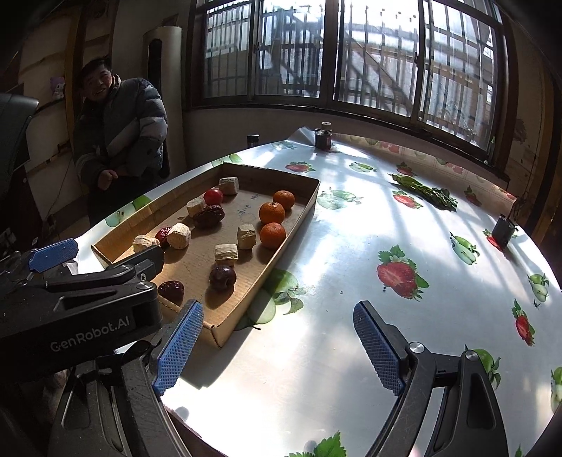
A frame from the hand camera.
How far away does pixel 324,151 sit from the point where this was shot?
The depth is 66 centimetres.

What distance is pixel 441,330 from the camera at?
17 centimetres or so.

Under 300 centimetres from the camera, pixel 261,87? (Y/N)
Y.

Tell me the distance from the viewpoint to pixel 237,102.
I'd say 153 centimetres.

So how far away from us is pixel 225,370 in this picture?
It's about 15 centimetres away.

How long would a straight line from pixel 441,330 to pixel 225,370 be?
Just about 22 centimetres.

